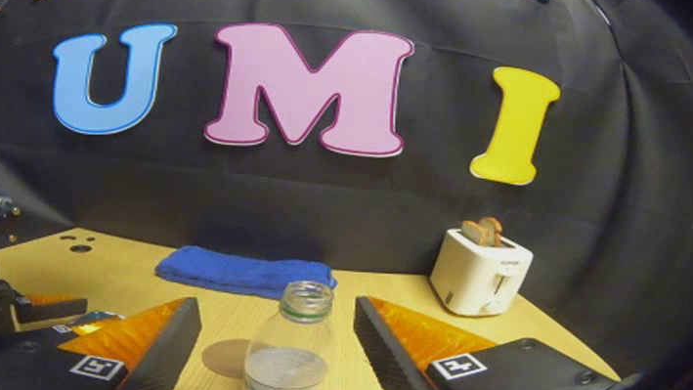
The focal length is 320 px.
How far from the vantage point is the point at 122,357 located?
0.07 meters

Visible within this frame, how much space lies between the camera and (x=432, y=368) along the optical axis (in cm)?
8.1

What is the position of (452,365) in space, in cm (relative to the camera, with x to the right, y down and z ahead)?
(3.5, 5.5, 8.0)

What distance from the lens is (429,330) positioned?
0.370 ft

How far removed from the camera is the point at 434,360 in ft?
0.30

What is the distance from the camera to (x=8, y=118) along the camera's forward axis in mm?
444

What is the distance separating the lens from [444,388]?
71 millimetres

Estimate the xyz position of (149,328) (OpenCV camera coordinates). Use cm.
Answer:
(-7.2, 5.8, 9.5)

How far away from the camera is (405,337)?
10.8 cm

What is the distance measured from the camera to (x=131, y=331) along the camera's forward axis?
3.49 inches

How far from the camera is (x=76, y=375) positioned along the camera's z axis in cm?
4.8

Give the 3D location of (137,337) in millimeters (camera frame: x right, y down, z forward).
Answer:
(-72, 59, 86)
